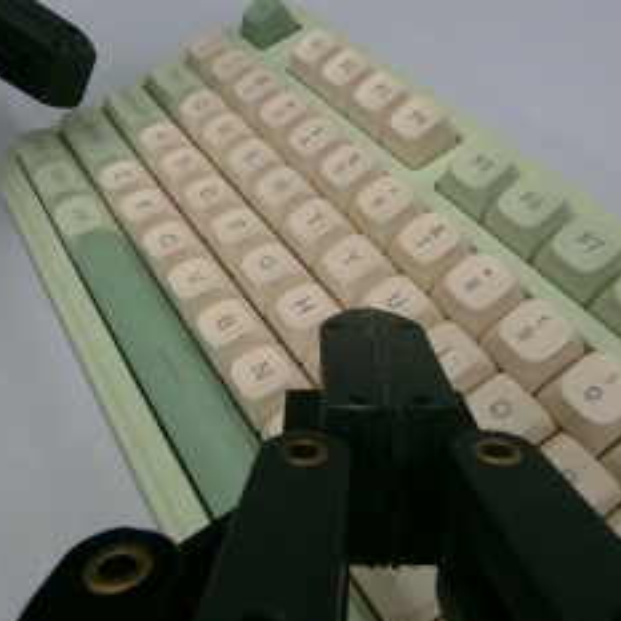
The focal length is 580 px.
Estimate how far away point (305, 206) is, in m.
0.171
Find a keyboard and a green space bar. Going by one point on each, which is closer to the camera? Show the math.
Keyboard: pixel (273, 193), depth ≈ 17.6 cm
Green space bar: pixel (201, 419), depth ≈ 13.9 cm
Depths: 13.9 < 17.6
Closer: green space bar
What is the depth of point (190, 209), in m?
0.182
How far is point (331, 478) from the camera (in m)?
0.063
